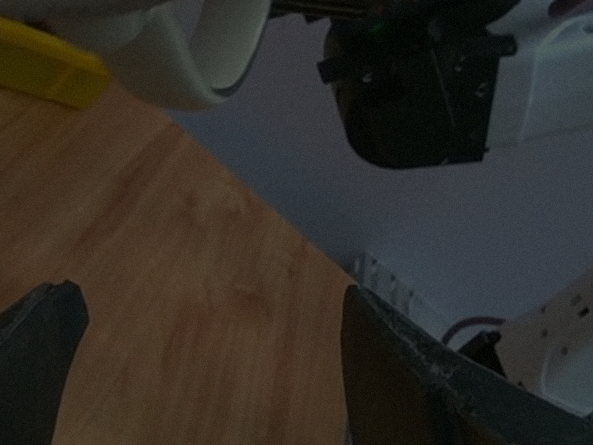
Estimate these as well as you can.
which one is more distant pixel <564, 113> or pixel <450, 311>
pixel <450, 311>
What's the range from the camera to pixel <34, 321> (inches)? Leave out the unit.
4.6
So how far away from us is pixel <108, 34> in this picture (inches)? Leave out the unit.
3.7
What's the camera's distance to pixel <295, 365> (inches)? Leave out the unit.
23.8
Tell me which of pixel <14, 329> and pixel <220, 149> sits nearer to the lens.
pixel <14, 329>
